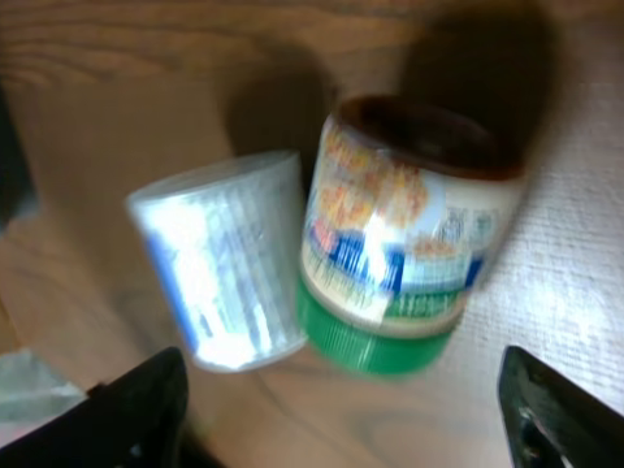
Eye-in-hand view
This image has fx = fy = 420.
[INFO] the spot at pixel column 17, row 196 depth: 469mm.
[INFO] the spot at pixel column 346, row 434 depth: 281mm.
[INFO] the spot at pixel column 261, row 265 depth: 179mm.
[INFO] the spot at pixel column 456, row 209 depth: 112mm.
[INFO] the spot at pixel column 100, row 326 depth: 512mm.
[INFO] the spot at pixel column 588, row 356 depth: 160mm.
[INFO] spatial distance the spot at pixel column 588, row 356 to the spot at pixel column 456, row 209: 101mm.
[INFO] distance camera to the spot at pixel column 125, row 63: 285mm.
